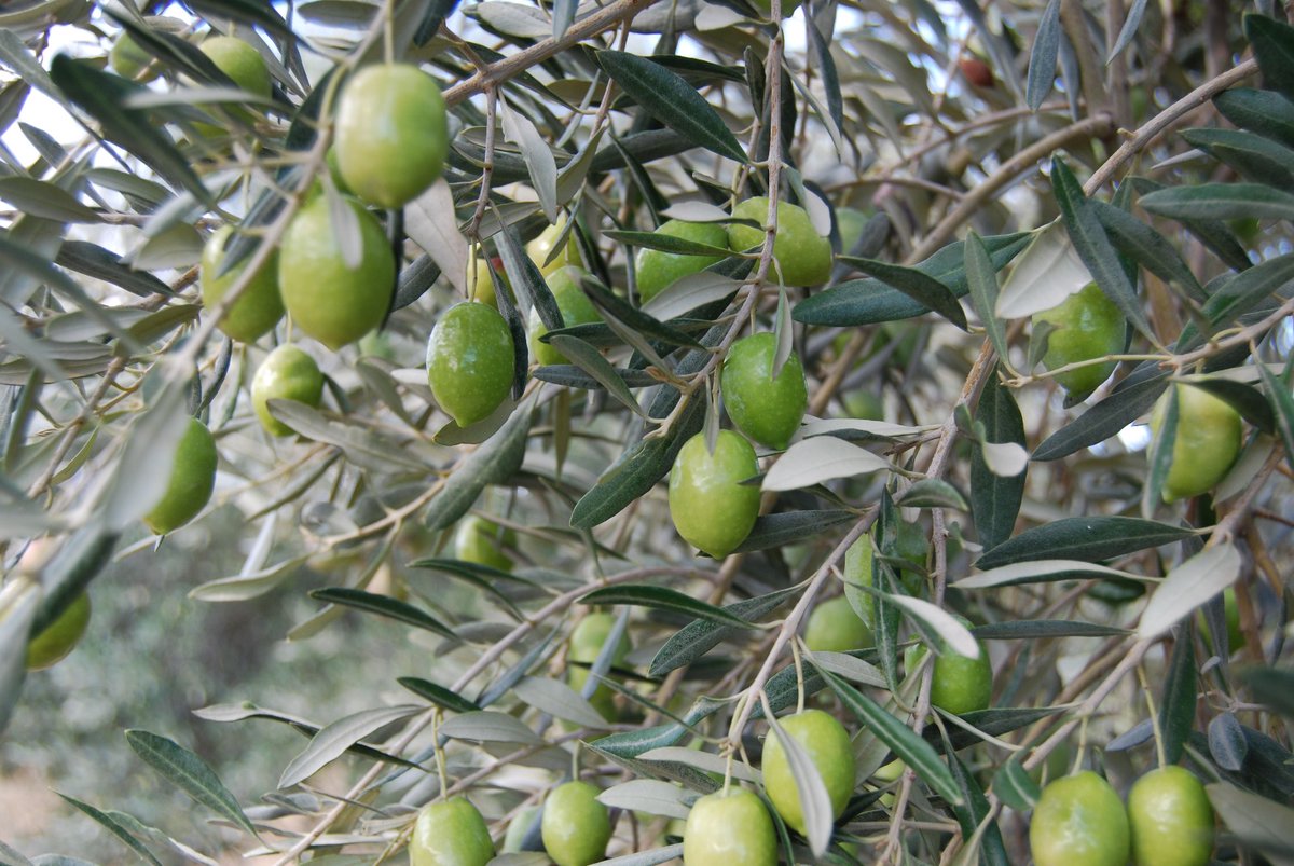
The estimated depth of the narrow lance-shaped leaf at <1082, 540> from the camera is 0.29 m.
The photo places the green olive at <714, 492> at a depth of 0.28 m.
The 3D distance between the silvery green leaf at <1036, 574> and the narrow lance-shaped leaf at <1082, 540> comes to 0.03 m.
